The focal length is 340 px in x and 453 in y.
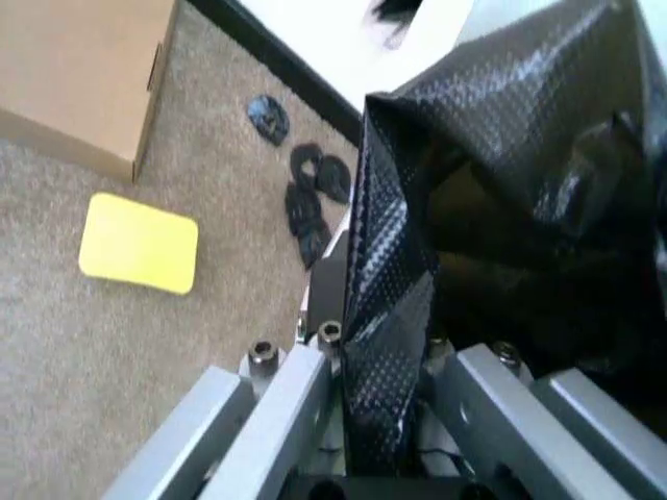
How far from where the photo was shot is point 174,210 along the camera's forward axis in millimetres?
423

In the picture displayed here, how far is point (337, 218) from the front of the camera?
55.3 centimetres

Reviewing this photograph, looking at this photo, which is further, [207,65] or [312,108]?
[312,108]

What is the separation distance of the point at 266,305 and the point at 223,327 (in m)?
0.062

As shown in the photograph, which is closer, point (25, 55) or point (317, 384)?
point (317, 384)

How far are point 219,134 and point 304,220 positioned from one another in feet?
0.501

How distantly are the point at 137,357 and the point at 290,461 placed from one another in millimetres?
375

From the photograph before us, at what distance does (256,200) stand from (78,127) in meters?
0.214

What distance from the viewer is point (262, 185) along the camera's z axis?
1.618 ft

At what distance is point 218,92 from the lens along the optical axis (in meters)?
0.475

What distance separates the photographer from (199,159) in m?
0.449

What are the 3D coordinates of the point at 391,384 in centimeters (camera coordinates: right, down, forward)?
(1.4, 2.5, 8.5)

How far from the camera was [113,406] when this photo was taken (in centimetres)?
35.2

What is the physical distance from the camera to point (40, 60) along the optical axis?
1.049 ft

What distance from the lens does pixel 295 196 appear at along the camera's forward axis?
1.706 ft

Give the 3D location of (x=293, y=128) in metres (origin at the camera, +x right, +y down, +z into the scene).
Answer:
(-0.064, -0.148, 0.533)

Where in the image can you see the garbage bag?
[500, 208]

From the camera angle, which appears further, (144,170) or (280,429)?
(144,170)
